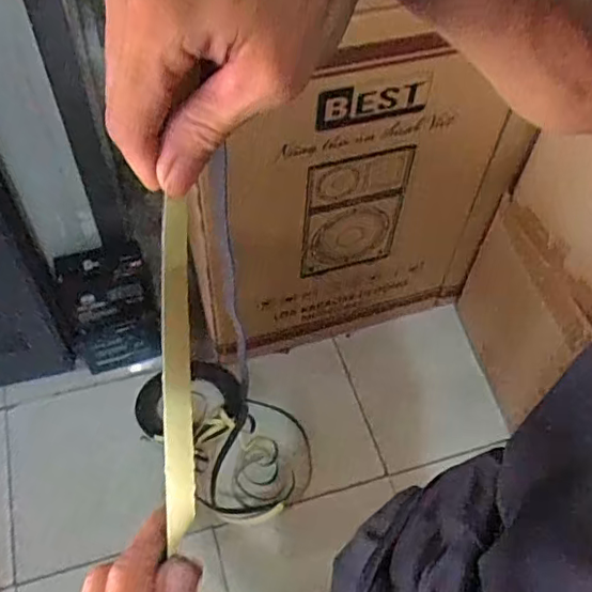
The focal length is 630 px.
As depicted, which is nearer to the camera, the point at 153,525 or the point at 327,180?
the point at 153,525

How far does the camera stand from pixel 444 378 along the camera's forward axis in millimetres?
1569

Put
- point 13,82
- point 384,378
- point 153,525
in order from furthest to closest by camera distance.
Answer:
point 384,378
point 13,82
point 153,525

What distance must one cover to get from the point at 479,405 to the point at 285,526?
1.789 ft

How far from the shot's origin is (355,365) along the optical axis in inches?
59.89

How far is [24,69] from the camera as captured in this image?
0.993 m

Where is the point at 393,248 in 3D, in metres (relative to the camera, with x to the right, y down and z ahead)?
(0.222, -0.108, 1.442)

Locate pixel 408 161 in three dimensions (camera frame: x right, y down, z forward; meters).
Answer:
(0.210, -0.250, 1.180)

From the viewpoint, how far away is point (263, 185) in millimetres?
1108

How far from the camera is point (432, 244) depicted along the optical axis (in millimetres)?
1495

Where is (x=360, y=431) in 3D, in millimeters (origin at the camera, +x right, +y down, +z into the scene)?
(146, 305, 1432)

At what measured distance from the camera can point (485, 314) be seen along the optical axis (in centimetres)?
136.4

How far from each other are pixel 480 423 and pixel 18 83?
3.918 feet

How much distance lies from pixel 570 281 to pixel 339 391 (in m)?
0.557

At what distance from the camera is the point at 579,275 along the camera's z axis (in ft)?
3.799

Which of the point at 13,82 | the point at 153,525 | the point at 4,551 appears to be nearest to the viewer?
the point at 153,525

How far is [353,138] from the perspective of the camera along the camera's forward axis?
3.394 ft

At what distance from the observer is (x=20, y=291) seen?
1.219m

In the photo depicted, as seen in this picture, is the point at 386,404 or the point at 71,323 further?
the point at 386,404

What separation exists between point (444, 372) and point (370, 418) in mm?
254

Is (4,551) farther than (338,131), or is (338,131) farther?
(4,551)

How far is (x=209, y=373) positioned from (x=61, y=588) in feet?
1.720

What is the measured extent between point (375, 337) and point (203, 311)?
0.453 metres
